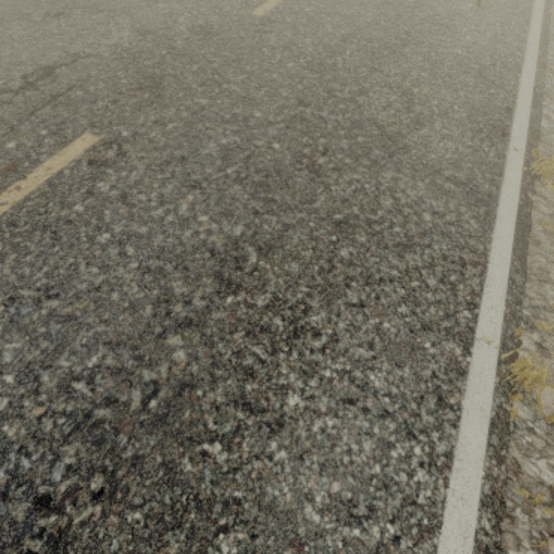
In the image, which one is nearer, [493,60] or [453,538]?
[453,538]

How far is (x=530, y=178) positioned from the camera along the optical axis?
5032mm

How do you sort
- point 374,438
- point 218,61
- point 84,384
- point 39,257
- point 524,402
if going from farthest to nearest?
point 218,61, point 524,402, point 39,257, point 374,438, point 84,384

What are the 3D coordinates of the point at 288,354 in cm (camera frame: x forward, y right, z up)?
(322, 6, -47)

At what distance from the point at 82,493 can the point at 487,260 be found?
3.34m

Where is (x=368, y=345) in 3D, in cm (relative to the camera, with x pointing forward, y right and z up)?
(339, 58, -42)

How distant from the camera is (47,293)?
3.12 metres

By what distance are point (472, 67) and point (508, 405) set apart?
4616 mm

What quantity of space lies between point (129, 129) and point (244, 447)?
9.89 feet

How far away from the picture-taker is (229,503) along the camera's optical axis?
266cm

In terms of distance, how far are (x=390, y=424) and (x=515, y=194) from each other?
280cm

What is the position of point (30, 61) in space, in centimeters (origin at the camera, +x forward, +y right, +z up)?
(482, -279, 243)

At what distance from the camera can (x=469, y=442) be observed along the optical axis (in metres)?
3.16

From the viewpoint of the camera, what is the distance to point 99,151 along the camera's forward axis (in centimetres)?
404

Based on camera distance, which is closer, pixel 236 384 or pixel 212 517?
pixel 212 517

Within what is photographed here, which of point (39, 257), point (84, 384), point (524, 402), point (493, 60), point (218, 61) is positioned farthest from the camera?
point (493, 60)

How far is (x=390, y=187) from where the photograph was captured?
14.5ft

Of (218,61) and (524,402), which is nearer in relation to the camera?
(524,402)

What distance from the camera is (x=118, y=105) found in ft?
14.8

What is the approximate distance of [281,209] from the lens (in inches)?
157

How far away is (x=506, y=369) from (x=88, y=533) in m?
2.77

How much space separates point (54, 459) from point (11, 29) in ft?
17.5

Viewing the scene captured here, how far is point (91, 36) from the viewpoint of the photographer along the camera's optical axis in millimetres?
5336
